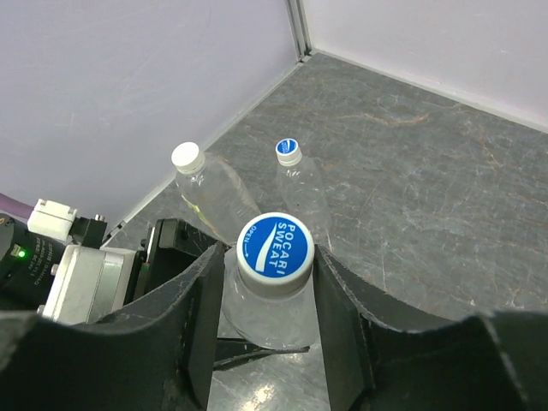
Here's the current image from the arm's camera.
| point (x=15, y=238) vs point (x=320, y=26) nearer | Point (x=15, y=238). |
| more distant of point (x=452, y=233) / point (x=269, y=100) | Point (x=269, y=100). |
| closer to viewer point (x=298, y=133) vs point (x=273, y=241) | Point (x=273, y=241). |
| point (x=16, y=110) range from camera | 54.1 cm. |
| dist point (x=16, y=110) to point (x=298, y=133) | 50.6 cm. |
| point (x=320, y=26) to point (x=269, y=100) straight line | 22.5 cm. |
